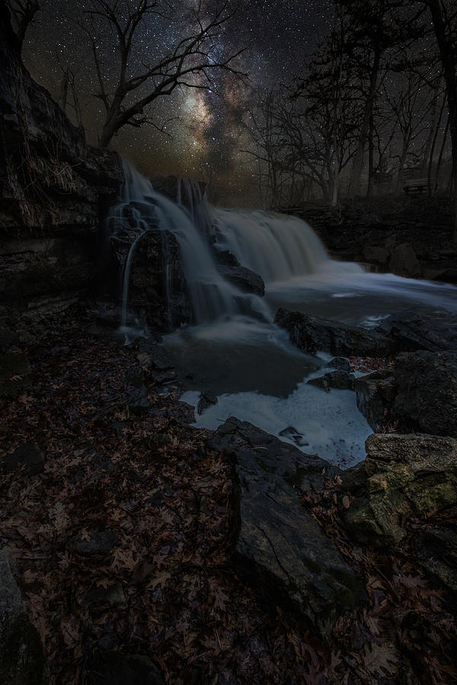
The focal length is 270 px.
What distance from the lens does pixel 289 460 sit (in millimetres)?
3643

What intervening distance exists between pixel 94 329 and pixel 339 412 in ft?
22.7

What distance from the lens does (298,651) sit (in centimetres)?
189

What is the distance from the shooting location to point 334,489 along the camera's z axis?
311 centimetres

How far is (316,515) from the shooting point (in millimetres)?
2832

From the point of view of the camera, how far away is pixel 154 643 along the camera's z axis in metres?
1.97

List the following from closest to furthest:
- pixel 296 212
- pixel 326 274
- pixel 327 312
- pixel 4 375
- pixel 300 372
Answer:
pixel 4 375 → pixel 300 372 → pixel 327 312 → pixel 326 274 → pixel 296 212

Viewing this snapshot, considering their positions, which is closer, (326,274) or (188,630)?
(188,630)

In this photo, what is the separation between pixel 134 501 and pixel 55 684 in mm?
1387

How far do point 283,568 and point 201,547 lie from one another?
0.82 m

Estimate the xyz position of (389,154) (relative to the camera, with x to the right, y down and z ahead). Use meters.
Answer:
(21.48, -25.14, 35.72)

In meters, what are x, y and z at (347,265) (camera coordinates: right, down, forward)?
(8.59, -5.57, 19.30)

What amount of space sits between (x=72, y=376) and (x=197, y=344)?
11.2 ft

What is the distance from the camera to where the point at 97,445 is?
3.94m

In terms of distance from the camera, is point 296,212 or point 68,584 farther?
point 296,212

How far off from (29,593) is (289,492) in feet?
8.22

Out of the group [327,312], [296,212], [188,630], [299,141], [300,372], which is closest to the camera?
[188,630]

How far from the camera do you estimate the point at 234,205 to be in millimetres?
58156

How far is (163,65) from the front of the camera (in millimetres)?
13430

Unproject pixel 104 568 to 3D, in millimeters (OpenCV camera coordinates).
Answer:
(-1098, 2011, 2377)

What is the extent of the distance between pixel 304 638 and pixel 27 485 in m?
3.19

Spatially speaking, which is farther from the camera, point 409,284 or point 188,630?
point 409,284

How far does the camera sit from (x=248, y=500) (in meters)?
2.88
